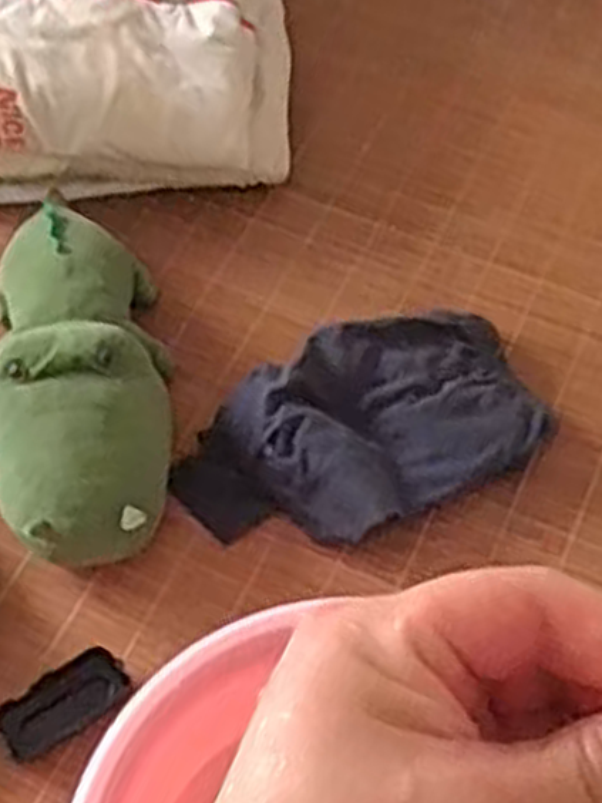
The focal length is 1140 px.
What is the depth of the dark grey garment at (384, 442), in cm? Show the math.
Endpoints: (182, 506), (509, 359)
Real size ~ 33.4 cm
Size in the image = sqrt((509 - 182)**2 + (506 - 359)**2) = 359 px
Distance = focal length * real size / size in the image = 1140 * 33.4 / 359 = 106.1 cm
